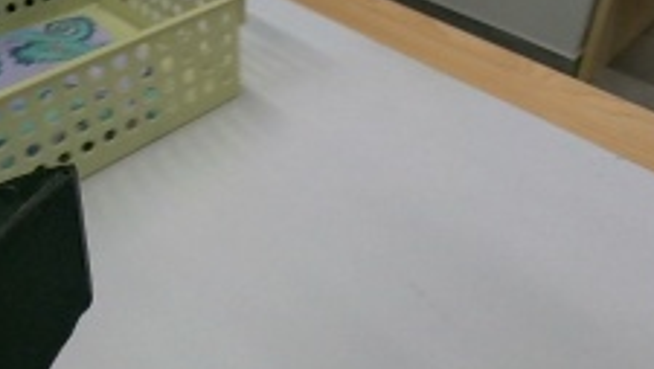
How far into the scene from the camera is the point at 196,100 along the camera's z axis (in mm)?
409

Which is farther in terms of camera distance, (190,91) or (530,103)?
(530,103)

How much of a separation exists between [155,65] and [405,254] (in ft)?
0.588

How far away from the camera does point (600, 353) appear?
0.972ft

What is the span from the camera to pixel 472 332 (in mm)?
303

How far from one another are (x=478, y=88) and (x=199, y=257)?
0.264 m

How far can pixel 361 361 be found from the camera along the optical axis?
29.1 cm

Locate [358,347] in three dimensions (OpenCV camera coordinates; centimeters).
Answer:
(1.5, 7.5, 29.7)

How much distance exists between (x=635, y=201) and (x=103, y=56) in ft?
1.018

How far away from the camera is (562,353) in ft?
0.971

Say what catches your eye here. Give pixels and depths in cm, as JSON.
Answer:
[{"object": "basket", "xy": [146, 71], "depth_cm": 37.0}]

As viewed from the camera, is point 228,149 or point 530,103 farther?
point 530,103

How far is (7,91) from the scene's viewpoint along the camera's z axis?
303mm

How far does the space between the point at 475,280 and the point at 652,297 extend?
88 mm

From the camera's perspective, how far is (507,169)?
15.30 inches

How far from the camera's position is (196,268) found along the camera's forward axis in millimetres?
328

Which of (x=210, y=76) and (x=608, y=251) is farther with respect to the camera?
(x=210, y=76)

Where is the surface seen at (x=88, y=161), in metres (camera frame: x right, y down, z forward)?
(-0.140, -0.014, 0.369)
